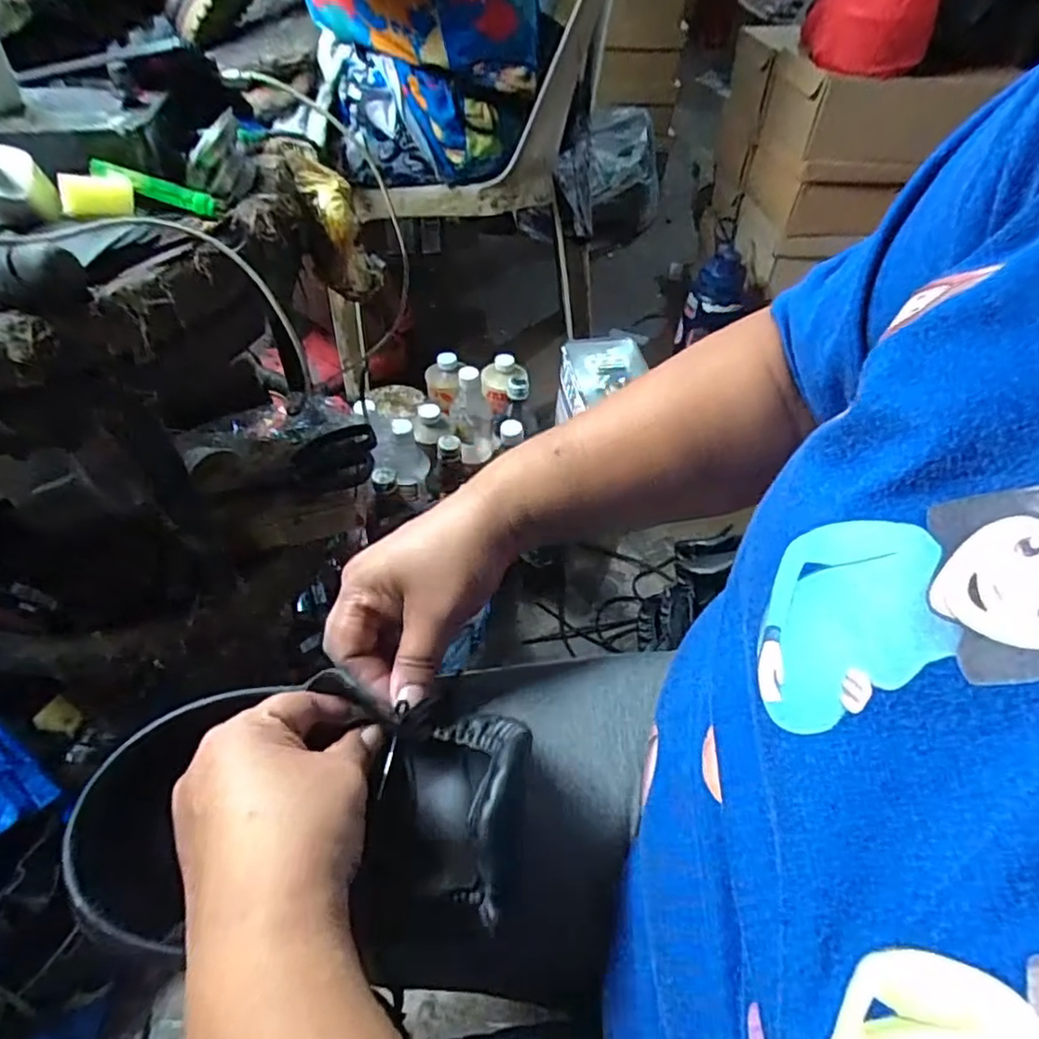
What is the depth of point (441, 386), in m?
0.976
